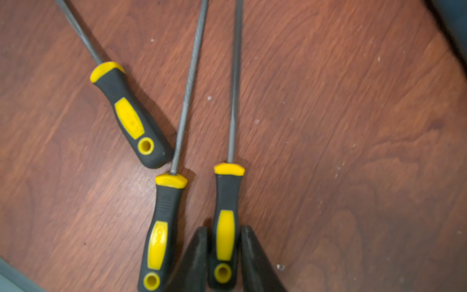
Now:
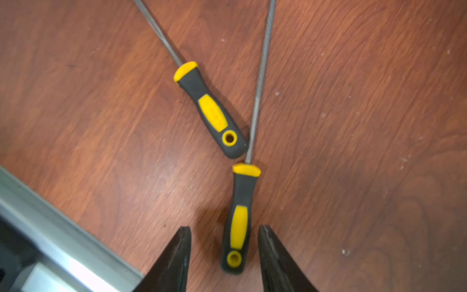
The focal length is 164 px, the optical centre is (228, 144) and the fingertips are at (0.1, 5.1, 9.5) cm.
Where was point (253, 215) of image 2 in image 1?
[180, 229]
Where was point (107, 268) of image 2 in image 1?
out of view
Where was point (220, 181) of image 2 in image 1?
[147, 192]
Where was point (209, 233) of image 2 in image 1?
[134, 251]
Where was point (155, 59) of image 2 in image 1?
[77, 58]
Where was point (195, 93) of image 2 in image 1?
[113, 96]
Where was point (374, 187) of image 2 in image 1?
[309, 196]
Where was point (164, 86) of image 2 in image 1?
[87, 87]
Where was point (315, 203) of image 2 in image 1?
[249, 215]
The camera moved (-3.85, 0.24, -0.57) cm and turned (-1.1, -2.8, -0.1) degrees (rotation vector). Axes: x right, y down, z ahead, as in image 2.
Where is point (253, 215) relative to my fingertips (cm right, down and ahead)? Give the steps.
Same point in image 1: (180, 229)
Lens distortion: small
With the camera's turn undone = (180, 229) rotated by (1.1, 2.8, 0.1) degrees = (189, 224)
Parallax in x = 189 - 253 = -64 px
Pixels from centre = 189 - 228 = -39 px
Depth = (focal length · move right - pixels from centre · move ahead) / parallax = (164 · (-3.85) - (-39) · (-0.57)) / (-64) = (-631.4 - 22.23) / (-64) = -653.63 / (-64) = 10.2 cm
Right of the camera ≈ 1.5 cm
Down from the camera ≈ 4.1 cm
Offset = (right, down, depth) - fingertips = (1.5, 4.1, 10.2) - (0.1, 5.1, 9.5) = (1.4, -1.0, 0.7) cm
Between the fingers? maybe
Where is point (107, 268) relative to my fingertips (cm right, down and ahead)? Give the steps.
Same point in image 1: out of view, so can't triangulate
Depth ≈ 10.8 cm
Right of the camera ≈ -8.0 cm
Down from the camera ≈ 7.6 cm
Offset = (right, down, depth) - fingertips = (-8.0, 7.6, 10.8) - (0.1, 5.1, 9.5) = (-8.1, 2.5, 1.3) cm
Between the fingers? no
